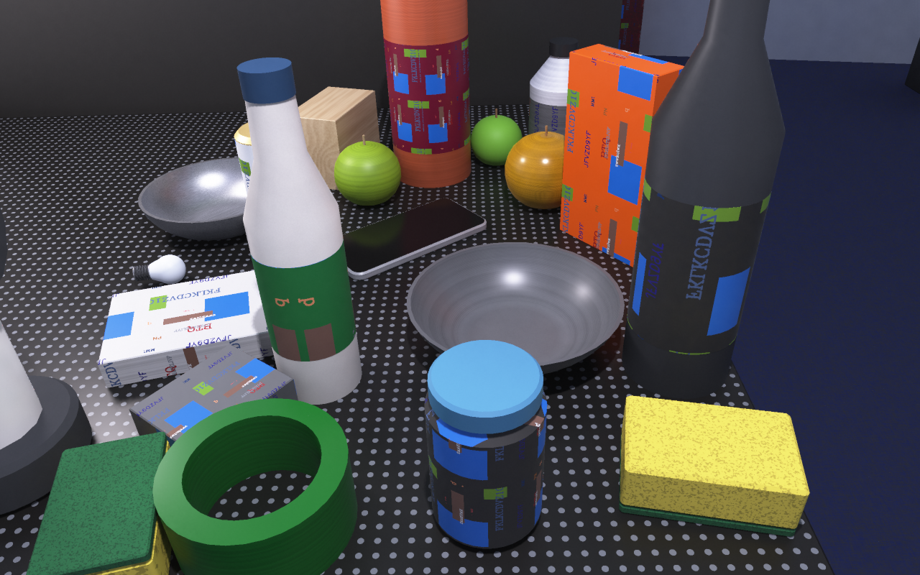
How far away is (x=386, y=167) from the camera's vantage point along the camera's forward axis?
718 mm

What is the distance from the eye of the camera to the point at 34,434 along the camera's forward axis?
436 millimetres

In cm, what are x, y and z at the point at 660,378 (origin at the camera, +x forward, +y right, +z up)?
(49.2, 13.9, -6.3)

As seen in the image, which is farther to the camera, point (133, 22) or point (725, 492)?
point (133, 22)

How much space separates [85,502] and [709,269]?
0.384 metres

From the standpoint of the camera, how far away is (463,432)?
13.83 inches

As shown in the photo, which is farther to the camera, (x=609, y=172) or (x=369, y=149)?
(x=369, y=149)

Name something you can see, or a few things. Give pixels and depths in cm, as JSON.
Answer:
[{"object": "sponge", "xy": [711, 466], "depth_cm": 39.6}, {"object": "phone", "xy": [408, 236], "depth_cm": 67.9}]

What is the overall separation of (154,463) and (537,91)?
0.528 m

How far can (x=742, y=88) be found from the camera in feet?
1.263

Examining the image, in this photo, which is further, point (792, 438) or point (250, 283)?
point (250, 283)

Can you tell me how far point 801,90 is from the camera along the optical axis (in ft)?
9.816

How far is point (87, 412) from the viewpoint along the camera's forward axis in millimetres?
501

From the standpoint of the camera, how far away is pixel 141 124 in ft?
3.201

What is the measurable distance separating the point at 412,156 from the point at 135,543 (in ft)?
1.646

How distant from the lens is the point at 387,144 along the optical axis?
891 mm

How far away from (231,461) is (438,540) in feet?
0.447

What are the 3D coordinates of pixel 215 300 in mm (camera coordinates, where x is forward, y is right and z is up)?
(572, -198, -10)
